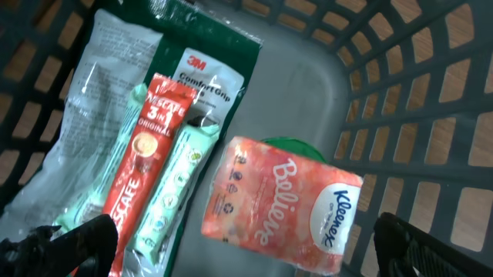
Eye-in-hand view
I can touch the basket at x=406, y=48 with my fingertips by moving 11.0 cm right, 5.3 cm up and 11.0 cm forward.
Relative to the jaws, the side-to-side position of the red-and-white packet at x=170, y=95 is 5.4 cm left.
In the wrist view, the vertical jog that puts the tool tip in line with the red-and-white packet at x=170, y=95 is 2.2 cm up.
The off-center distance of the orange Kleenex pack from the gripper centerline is 1.8 cm right.
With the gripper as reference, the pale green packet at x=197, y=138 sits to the left.
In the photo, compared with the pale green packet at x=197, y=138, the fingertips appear lower.
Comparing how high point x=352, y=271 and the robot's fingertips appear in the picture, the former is lower.
